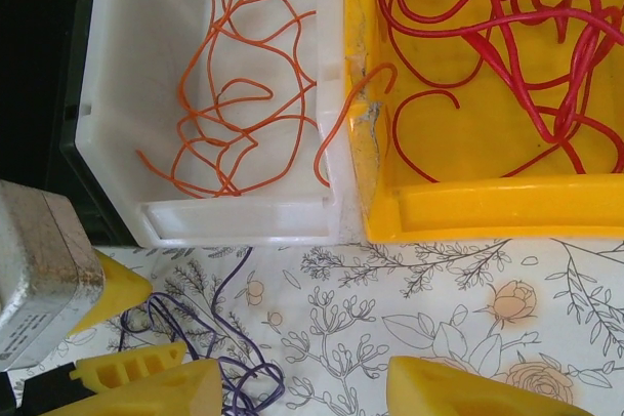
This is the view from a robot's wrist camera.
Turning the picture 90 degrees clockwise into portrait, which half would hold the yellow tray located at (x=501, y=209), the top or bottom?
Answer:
Bottom.
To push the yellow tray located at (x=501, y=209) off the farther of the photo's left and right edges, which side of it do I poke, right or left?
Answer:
Right.
